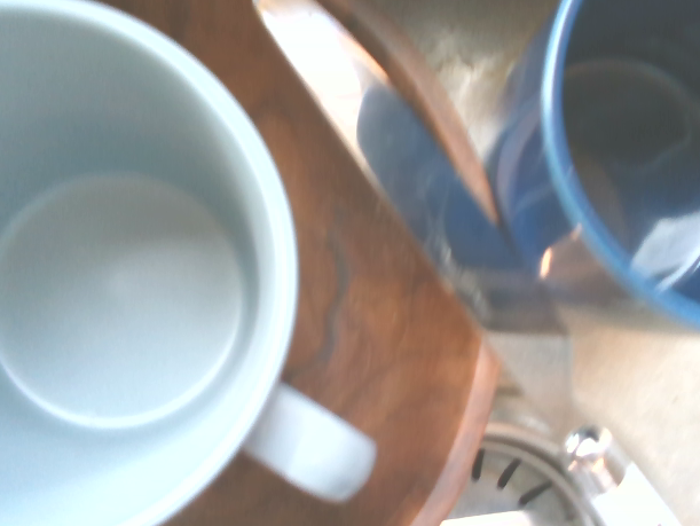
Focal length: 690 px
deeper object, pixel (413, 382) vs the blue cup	The blue cup
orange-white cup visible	No
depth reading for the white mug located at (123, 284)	20.0 cm
